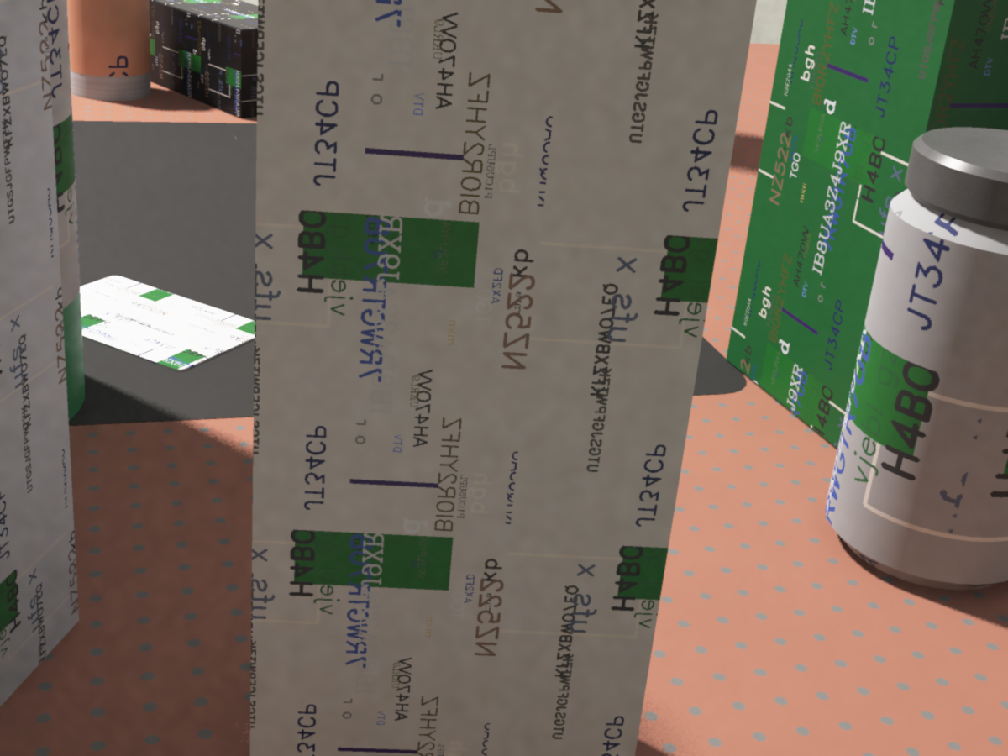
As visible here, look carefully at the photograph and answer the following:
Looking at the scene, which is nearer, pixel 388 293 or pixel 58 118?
pixel 388 293

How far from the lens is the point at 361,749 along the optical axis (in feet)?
0.799

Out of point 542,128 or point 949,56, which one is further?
point 949,56

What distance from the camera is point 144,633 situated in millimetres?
342

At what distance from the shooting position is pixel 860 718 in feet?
1.103

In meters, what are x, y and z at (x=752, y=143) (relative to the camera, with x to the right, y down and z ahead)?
(0.163, -0.155, 0.880)

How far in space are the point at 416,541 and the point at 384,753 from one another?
0.150 feet

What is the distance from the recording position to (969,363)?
1.186 ft

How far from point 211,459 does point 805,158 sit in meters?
0.232

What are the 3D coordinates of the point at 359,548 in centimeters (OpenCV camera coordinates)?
(-2.4, 2.9, 22.6)

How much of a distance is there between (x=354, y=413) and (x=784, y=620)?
19.8 centimetres

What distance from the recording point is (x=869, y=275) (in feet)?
1.472

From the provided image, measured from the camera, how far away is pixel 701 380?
519 mm

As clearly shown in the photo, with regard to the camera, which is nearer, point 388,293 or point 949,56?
point 388,293

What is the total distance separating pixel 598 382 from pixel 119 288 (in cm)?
38.0

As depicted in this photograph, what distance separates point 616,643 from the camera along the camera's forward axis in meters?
0.236

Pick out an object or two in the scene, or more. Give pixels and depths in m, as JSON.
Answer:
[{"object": "card", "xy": [158, 323], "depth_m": 0.521}]

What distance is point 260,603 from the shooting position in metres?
0.229
